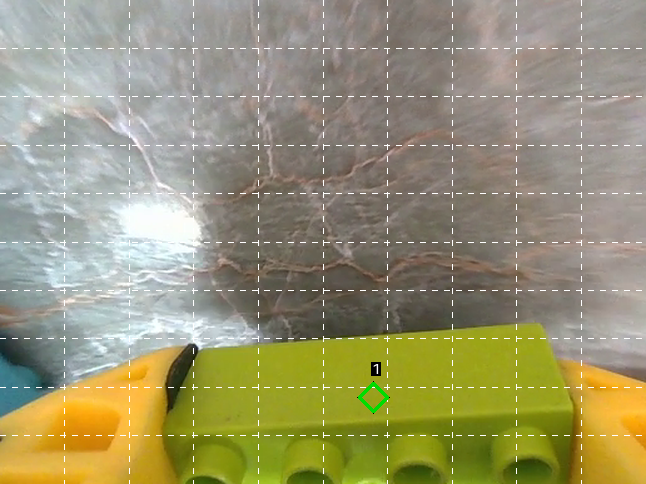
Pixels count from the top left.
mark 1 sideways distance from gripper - left 0.001 metres
